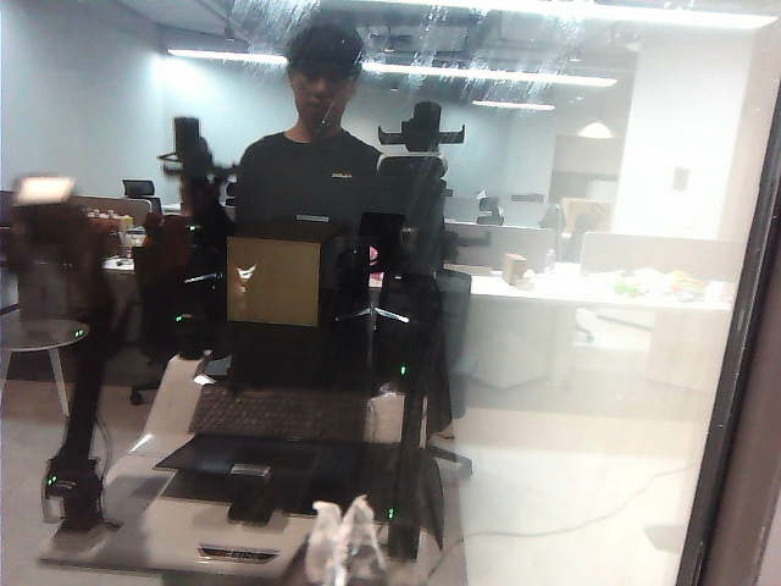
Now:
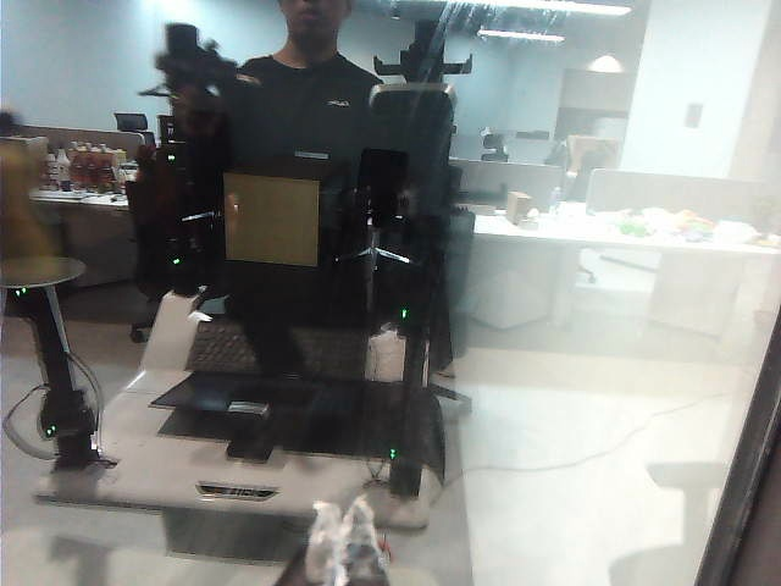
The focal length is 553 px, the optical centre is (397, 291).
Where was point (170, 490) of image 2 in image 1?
[171, 553]
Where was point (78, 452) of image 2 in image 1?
[82, 515]
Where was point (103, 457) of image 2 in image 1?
[107, 519]
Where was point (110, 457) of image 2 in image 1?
[114, 519]
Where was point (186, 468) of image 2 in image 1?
[188, 530]
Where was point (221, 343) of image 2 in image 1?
[224, 406]
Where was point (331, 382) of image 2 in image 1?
[331, 444]
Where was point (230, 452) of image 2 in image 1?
[231, 514]
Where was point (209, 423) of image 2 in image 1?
[210, 485]
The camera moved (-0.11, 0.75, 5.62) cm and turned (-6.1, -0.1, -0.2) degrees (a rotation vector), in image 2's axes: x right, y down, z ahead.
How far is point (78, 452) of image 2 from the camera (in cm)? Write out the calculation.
Match in image 1: (82, 515)
Lens distortion: small
With the camera's turn undone = (82, 515) rotated by (6.1, 0.1, 0.2) degrees = (94, 448)
Disparity in x = 94 - 78 = 16 px
Pixels from centre = 94 - 397 = -303 px
Depth = (focal length · move right - pixels from centre · move ahead) / disparity = (553 · (-0.11) - (-303) · 5.62) / 16 = (-60.83 - (-1702.86)) / 16 = 1642.03 / 16 = 102.6 cm
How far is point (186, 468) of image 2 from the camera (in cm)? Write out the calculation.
Match in image 1: (188, 530)
Lens distortion: small
With the camera's turn undone = (188, 530) rotated by (6.1, 0.1, 0.2) degrees = (196, 462)
Disparity in x = 196 - 186 = 10 px
Pixels from centre = 196 - 397 = -201 px
Depth = (focal length · move right - pixels from centre · move ahead) / disparity = (553 · (-0.11) - (-201) · 5.62) / 10 = (-60.83 - (-1129.62)) / 10 = 1068.79 / 10 = 106.9 cm
